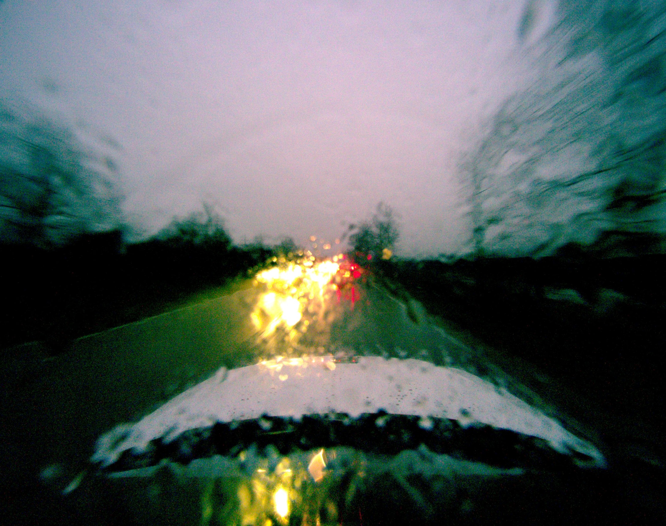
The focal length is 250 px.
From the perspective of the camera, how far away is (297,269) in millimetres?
17088

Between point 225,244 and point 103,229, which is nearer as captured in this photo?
point 103,229

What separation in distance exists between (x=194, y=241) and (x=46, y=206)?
31.0 ft

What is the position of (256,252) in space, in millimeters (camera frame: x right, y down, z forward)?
(-10214, -1171, 31439)

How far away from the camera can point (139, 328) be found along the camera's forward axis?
20.2ft

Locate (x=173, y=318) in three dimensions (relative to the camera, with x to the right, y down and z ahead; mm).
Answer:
(-4783, 1627, 7246)

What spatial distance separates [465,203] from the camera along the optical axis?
12242 millimetres

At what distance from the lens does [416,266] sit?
908 inches

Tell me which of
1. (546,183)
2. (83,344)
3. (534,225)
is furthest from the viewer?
(534,225)

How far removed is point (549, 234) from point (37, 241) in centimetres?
1688

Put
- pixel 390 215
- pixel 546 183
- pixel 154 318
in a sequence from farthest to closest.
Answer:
1. pixel 390 215
2. pixel 546 183
3. pixel 154 318

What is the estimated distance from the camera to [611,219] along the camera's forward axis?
564cm

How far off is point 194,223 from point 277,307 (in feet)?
48.8

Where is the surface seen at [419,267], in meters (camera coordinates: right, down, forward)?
(7.65, 0.58, 23.18)

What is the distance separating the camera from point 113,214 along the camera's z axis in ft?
38.6

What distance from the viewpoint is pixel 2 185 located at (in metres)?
7.95

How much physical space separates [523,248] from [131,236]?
20572 mm

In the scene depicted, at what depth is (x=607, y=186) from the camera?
5.74 m

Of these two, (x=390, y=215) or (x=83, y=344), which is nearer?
(x=83, y=344)

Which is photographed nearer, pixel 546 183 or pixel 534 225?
pixel 546 183

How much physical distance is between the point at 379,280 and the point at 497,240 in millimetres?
10300

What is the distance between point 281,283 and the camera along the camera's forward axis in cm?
1685

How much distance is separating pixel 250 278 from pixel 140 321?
17.5 metres
